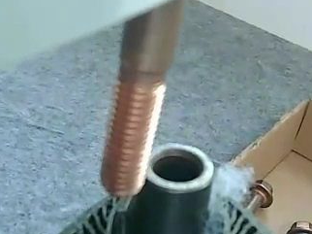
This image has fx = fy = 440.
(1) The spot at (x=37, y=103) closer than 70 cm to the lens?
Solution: Yes.
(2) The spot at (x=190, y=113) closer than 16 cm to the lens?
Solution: No.
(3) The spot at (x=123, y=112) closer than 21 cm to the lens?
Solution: Yes.
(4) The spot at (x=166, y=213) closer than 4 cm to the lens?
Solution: No.
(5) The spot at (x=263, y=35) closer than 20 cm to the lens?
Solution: No.
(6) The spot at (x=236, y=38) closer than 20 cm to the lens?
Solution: No.
